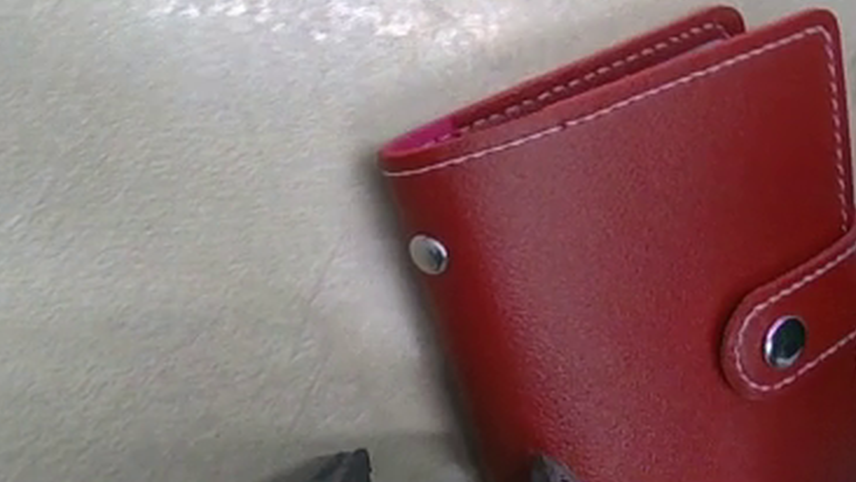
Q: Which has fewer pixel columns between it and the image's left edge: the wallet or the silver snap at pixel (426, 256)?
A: the silver snap
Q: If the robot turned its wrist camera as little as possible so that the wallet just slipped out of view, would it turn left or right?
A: left
